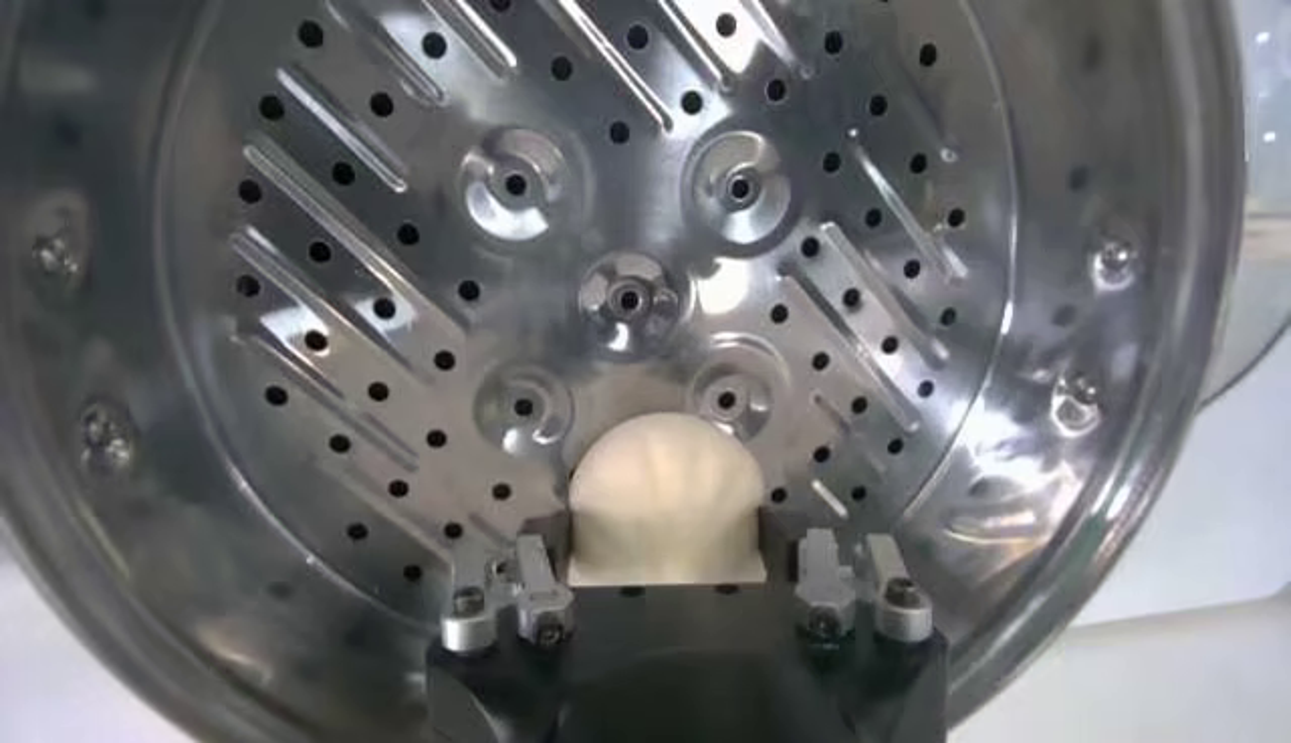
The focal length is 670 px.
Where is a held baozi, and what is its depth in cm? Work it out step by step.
Pixel: (666, 485)
Opposite edges: (570, 500), (764, 497)
Span in the image = sqrt((764 - 570)^2 + (500 - 497)^2) = 194 px
Physical span: about 6.9 cm
Distance = focal length * physical span / span in the image = 670 * 6.9 / 194 = 23.8 cm
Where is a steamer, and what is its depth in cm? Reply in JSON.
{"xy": [1130, 402], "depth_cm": 20.5}
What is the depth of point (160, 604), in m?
0.165
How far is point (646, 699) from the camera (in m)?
0.134
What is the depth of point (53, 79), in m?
0.148
